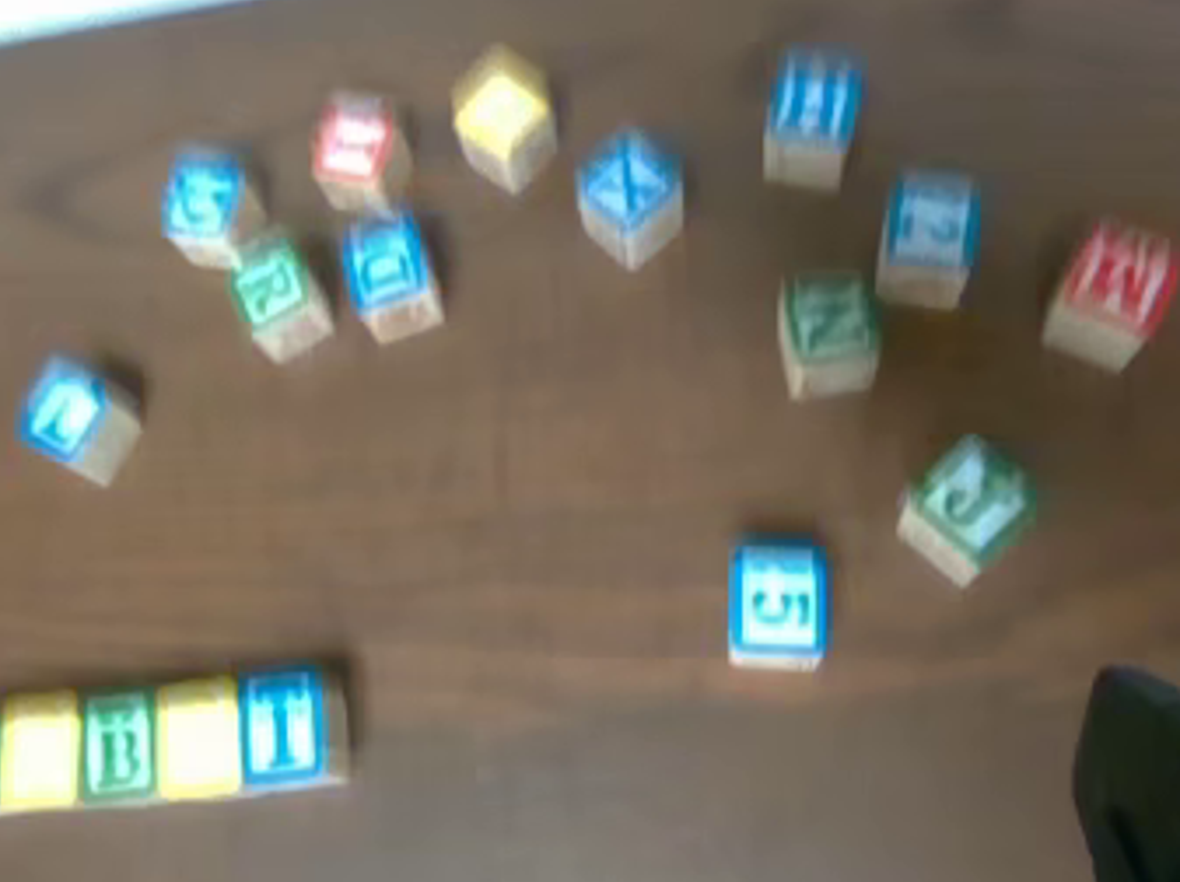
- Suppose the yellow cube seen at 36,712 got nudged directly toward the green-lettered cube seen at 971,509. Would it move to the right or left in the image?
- right
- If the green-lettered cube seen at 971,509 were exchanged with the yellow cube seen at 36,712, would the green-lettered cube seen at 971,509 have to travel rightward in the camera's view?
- no
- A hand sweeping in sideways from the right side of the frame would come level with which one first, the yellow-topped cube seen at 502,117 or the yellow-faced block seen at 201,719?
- the yellow-topped cube
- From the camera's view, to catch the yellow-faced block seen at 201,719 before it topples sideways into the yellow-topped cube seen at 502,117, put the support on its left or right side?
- right
